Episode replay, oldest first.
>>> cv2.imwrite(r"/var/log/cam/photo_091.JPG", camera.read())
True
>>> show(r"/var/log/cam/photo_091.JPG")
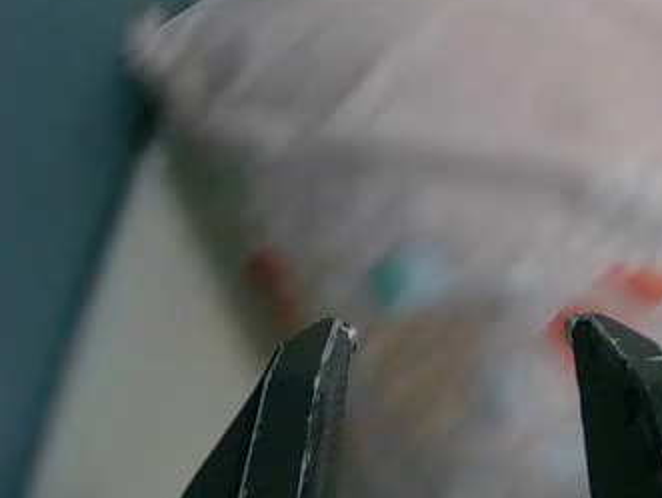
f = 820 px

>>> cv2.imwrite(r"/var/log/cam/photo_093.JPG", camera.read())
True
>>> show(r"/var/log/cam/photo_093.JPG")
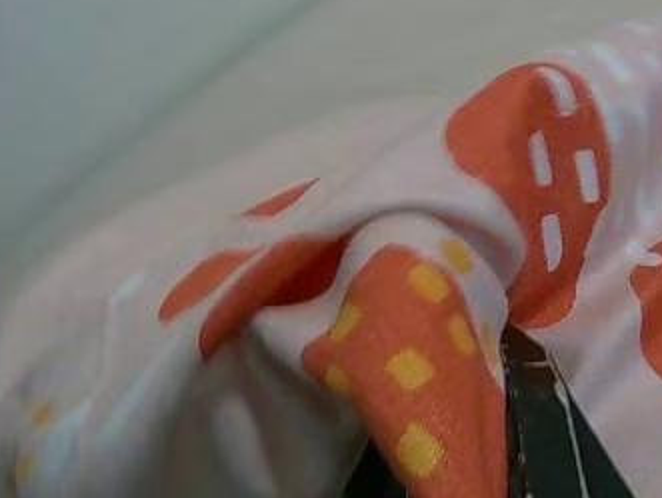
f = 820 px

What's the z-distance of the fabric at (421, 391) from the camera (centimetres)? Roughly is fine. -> 7cm
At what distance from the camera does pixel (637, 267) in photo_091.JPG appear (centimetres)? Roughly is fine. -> 30cm
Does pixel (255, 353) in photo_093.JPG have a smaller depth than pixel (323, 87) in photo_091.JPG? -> yep
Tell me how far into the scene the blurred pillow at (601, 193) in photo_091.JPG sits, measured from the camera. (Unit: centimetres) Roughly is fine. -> 32cm
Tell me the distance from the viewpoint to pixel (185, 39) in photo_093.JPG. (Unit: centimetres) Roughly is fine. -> 80cm
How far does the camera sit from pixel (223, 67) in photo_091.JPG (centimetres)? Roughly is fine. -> 46cm
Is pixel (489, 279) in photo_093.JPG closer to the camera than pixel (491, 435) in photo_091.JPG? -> yep
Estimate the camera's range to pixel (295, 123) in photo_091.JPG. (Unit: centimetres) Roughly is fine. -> 40cm
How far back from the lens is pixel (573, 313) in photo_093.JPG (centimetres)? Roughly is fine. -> 12cm
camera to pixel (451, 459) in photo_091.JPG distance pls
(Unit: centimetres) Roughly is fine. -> 30cm
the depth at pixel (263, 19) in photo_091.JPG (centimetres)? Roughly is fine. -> 45cm
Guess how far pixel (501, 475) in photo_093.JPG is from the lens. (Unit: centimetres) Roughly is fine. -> 7cm
